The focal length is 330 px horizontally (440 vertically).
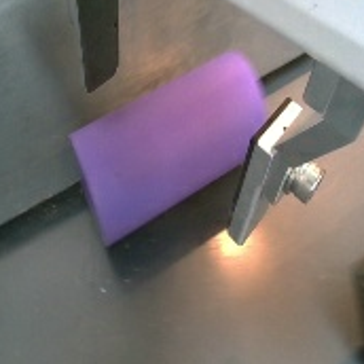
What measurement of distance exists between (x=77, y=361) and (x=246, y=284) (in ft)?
0.30

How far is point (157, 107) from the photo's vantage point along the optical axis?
0.17m

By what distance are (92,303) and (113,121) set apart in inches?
2.84

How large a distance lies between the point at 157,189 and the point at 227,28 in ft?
0.38

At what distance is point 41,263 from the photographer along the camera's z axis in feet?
0.59

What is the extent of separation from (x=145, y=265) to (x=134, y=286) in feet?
0.04

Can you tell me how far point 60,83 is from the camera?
0.639 feet

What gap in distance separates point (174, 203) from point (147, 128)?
3.7 centimetres

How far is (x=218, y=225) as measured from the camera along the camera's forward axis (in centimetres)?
19.6

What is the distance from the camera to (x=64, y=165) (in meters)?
0.20

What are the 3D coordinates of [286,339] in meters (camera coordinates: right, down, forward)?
(0.050, 0.057, 0.163)

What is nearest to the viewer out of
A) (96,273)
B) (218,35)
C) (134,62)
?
(96,273)

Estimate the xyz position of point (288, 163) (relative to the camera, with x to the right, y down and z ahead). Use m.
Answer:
(0.034, -0.004, 0.113)

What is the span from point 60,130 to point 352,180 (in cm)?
17.8

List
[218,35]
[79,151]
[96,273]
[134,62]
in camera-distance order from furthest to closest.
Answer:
[218,35], [134,62], [96,273], [79,151]

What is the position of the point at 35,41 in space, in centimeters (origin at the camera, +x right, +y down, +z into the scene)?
(-8.7, -6.3, 18.9)

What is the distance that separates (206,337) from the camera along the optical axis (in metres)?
0.16

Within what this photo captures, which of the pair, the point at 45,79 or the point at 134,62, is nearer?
the point at 45,79

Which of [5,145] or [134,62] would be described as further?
[134,62]

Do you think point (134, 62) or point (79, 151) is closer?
point (79, 151)

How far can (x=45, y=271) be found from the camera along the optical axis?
17.7 centimetres

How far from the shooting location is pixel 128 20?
21.1 centimetres

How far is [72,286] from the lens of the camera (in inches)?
6.82
